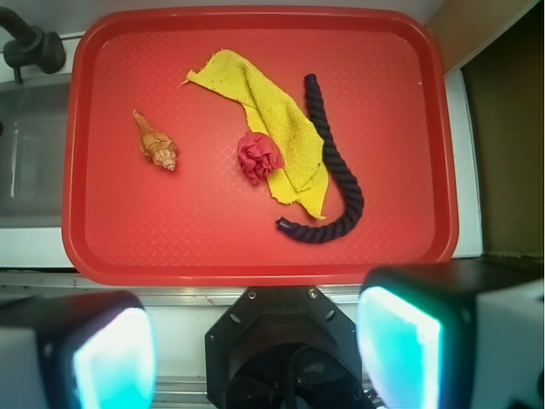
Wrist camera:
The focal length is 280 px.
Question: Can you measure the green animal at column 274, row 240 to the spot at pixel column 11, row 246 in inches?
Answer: I can't spot any green animal.

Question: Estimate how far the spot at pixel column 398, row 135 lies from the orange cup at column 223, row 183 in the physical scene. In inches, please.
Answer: This photo doesn't show any orange cup.

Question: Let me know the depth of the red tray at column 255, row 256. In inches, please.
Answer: 12.0 inches or so.

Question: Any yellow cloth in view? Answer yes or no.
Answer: Yes

